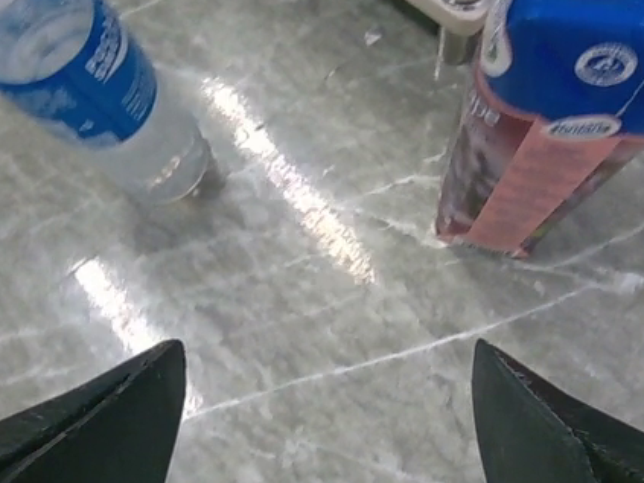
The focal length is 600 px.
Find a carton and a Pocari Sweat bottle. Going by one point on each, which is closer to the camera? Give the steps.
Carton: at (617, 26), depth ≈ 16.0 cm
Pocari Sweat bottle: at (41, 37), depth ≈ 23.5 cm
Depths: 16.0 < 23.5
Closer: carton
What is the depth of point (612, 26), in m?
0.16
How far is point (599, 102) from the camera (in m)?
0.19
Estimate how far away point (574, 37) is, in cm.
16.5
